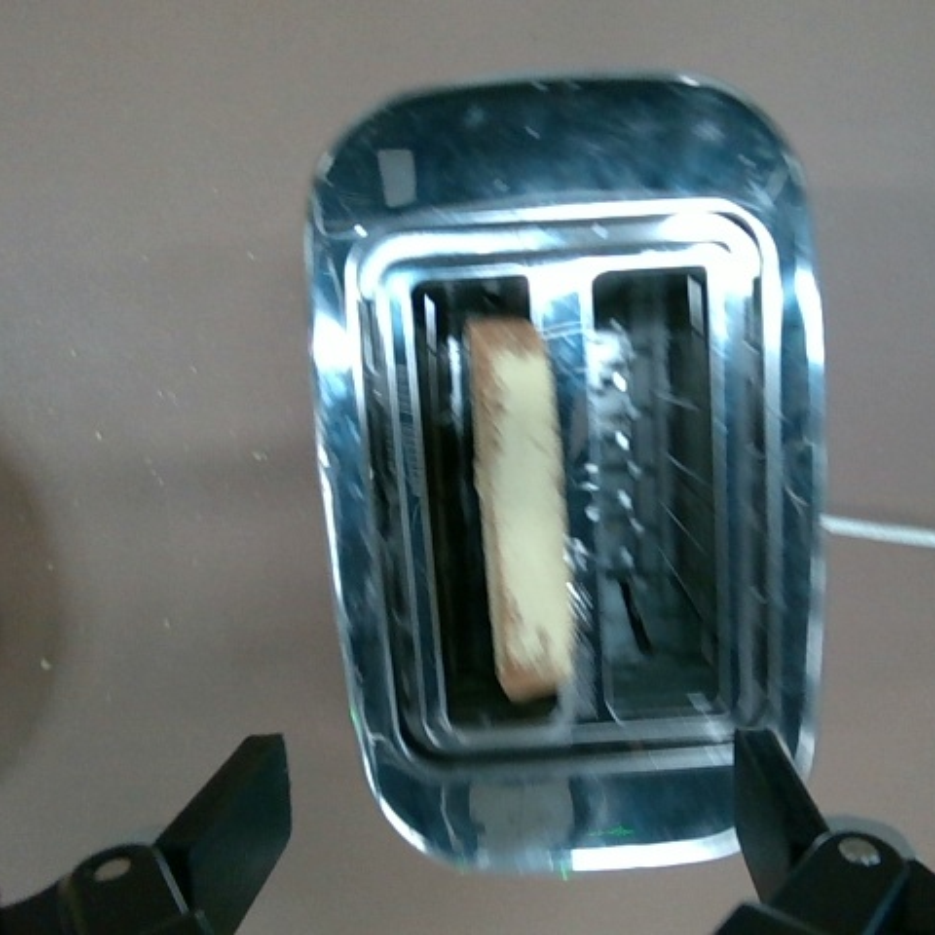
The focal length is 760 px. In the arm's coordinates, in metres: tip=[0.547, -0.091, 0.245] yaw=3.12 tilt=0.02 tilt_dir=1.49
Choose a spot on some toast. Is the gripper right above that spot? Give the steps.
Toast: pixel (523, 507)
Going straight down, the gripper lands at: (522, 651)
Offset right in the picture: about 0.001 m
Offset up in the picture: about 0.043 m
Picture right, in the arm's axes = (cos(yaw), sin(yaw)) = (cos(3.12), sin(3.12)) = (-1.000, 0.022)
Picture up, in the arm's axes = (-sin(yaw), cos(yaw)) = (-0.022, -1.000)
Move = offset right * picture right + offset up * picture up = 0.001 * (-1.000, 0.022) + 0.043 * (-0.022, -1.000) = (-0.002, -0.043) m
Goal = tip + move = (0.547, -0.091) + (-0.002, -0.043) = (0.545, -0.134) m
Distance to move = sqrt((-0.002)^2 + (-0.043)^2) = 0.043 m
Lined up (within 0.02 m)? 0.043 >= 0.02, so no
